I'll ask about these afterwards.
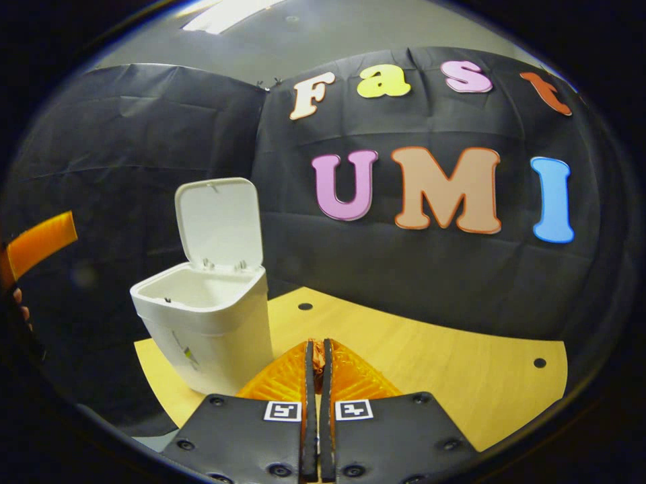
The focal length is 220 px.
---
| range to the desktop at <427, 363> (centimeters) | 40 |
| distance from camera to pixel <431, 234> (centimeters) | 64 |
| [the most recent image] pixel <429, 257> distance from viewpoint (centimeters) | 64 |
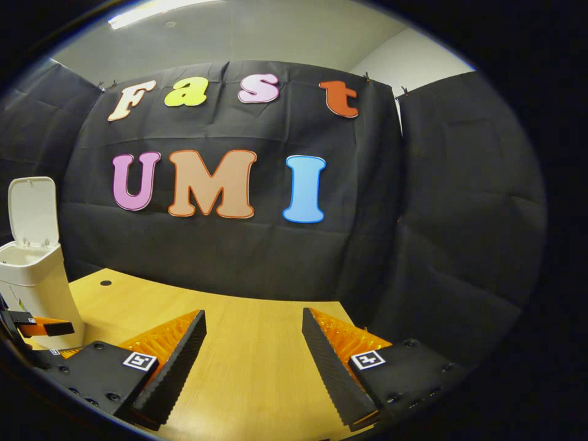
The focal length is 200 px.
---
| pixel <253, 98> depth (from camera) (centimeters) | 75 |
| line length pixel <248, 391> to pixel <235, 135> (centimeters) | 92 |
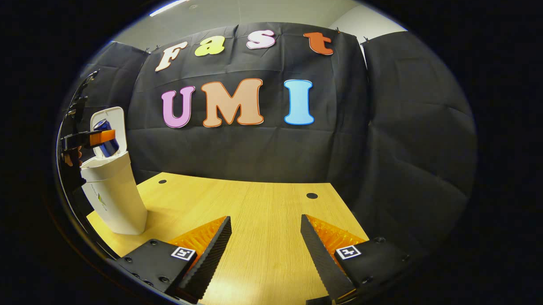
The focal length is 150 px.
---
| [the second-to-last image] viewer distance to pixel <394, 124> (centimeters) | 79 |
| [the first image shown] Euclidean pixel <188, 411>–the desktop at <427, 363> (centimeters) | 53 |
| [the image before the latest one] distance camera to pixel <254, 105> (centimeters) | 75 |
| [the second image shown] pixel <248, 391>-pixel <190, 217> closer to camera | pixel <248, 391> |
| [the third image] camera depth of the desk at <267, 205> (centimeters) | 52 |
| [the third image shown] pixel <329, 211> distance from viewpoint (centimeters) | 49 |
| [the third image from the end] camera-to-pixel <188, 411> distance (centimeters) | 22 |
